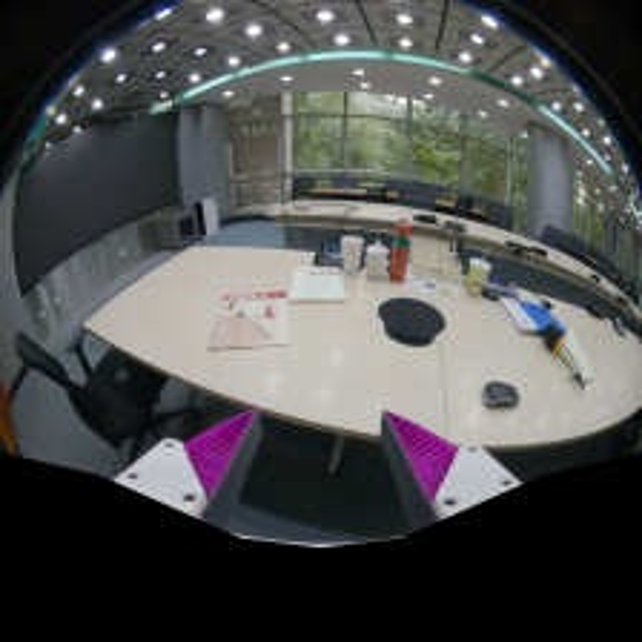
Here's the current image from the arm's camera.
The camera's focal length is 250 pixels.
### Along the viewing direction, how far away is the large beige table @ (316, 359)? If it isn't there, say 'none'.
0.57 meters

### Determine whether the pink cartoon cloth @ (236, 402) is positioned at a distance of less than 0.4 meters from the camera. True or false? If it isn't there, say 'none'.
none

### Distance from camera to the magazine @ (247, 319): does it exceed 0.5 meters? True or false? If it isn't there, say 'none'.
True

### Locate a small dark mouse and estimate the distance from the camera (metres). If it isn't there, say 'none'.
(502, 396), 0.42 meters

